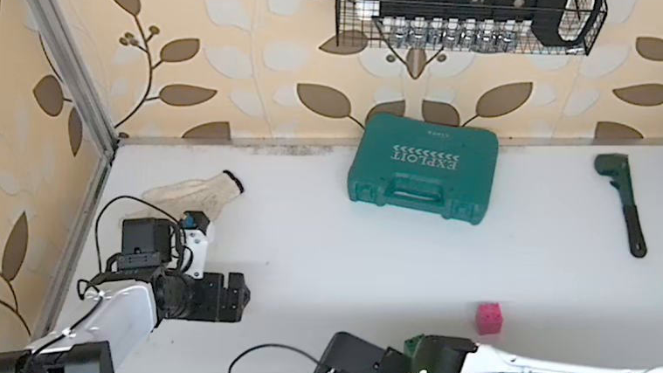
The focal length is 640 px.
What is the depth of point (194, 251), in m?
0.868
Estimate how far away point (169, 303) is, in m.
0.712
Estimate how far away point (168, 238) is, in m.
0.792
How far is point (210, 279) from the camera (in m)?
0.857
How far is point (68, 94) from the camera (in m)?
1.143
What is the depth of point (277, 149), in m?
1.219
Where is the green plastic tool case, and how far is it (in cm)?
(430, 165), 112.9 cm
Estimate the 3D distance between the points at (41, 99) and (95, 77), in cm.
13.4
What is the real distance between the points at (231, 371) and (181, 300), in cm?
20.6
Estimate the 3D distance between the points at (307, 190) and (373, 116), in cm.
19.8
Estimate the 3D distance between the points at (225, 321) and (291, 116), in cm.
48.3
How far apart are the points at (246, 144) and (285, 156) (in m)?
0.080
